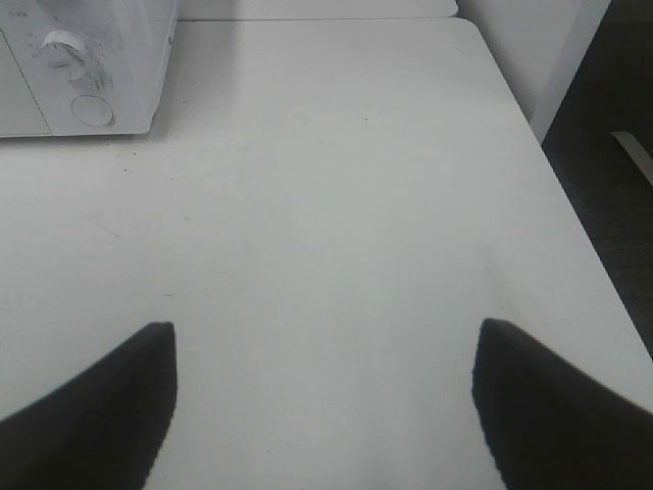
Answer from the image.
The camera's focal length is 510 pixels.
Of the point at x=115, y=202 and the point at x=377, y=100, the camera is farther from the point at x=377, y=100.
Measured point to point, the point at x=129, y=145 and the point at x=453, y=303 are 35.2 centimeters apart.
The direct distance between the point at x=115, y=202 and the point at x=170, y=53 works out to 24.8 centimeters.
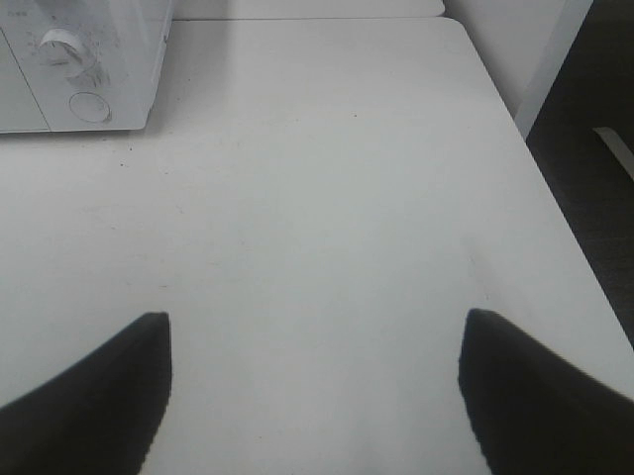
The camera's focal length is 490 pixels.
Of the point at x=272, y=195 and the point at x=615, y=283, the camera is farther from the point at x=615, y=283.
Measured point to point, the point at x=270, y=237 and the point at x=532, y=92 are 35.9 centimeters apart.
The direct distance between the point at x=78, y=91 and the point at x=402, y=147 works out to 32.2 centimeters.
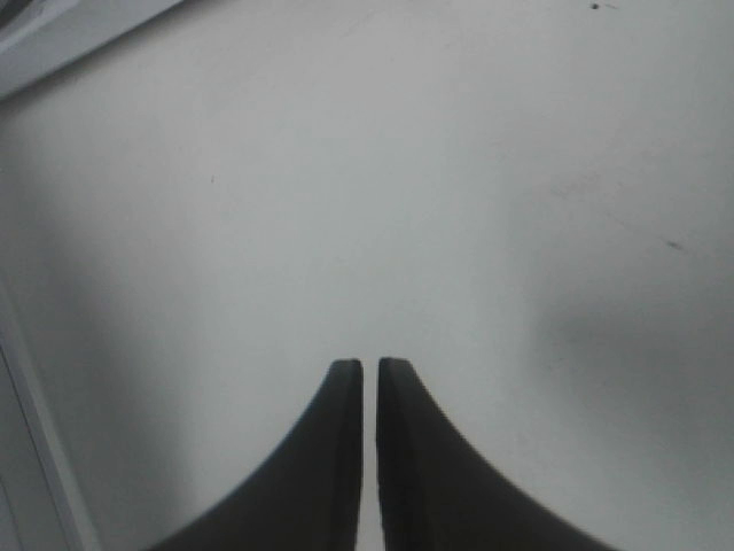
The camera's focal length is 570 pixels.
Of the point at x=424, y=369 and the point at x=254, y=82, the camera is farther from the point at x=254, y=82.
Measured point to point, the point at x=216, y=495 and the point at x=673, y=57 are 24.6 centimeters apart.
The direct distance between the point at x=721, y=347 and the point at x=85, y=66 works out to 30.6 centimeters.
